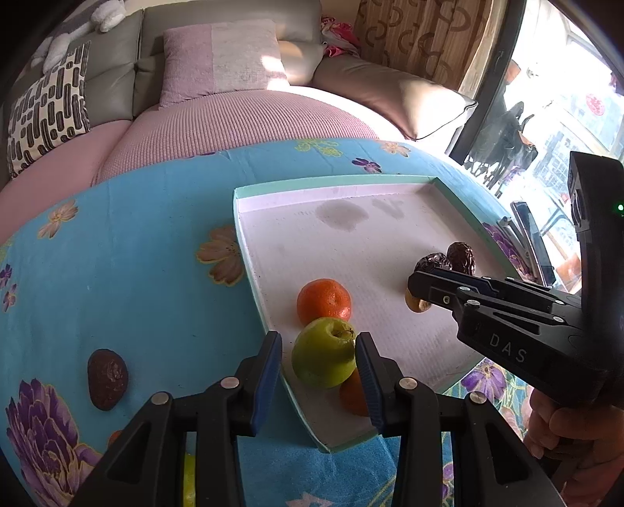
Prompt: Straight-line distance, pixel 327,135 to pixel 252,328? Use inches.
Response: about 16.2 inches

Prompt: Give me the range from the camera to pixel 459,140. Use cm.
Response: about 85.9 centimetres

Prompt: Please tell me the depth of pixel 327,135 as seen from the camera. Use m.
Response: about 0.422 metres

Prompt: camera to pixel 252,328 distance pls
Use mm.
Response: about 172 millimetres

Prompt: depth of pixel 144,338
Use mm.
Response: about 147 millimetres

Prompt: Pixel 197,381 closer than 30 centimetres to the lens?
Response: yes

